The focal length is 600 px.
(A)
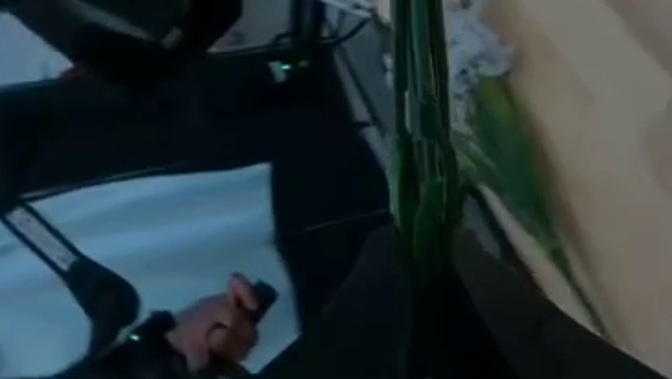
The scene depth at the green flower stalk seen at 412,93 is 3.8 inches.
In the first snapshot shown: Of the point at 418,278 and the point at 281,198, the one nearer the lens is the point at 418,278.
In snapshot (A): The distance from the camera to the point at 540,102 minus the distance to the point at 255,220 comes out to -80.8 inches.
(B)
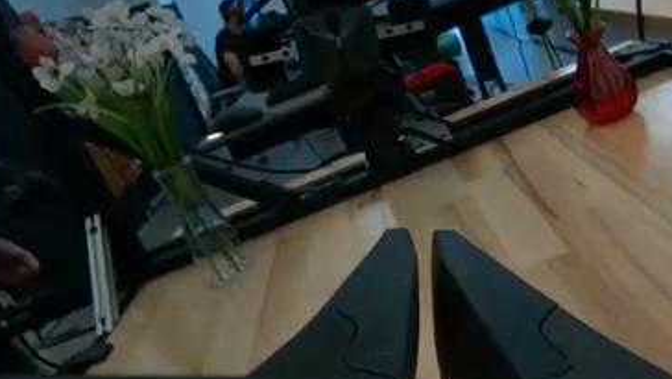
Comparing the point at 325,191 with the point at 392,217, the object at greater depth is the point at 325,191.
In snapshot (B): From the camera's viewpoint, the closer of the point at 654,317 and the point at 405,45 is the point at 654,317.
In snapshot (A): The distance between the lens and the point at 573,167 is 14.2 inches.
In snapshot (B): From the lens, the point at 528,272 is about 17.7 inches away.
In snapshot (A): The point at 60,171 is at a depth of 94.9 inches.
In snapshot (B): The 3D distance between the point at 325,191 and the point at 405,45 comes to 9.8 inches.
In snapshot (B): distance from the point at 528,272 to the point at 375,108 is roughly 13.4 inches
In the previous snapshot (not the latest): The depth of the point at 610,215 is 13.4 inches.
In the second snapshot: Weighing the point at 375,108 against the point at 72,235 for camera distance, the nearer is the point at 375,108.
